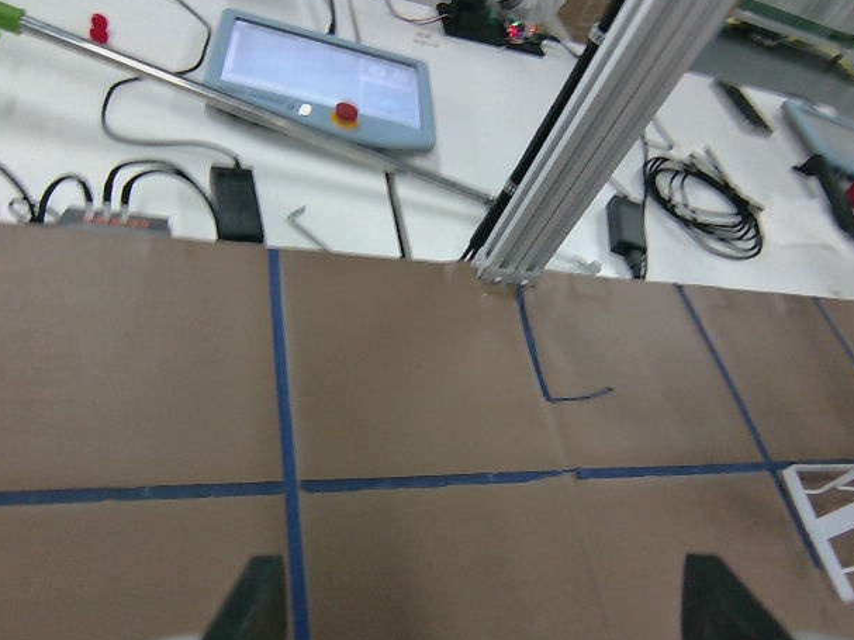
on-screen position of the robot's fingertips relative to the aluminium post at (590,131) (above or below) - Below.
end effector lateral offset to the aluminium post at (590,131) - Right 10.5 centimeters.
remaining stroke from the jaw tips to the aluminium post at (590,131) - 38.4 centimeters.
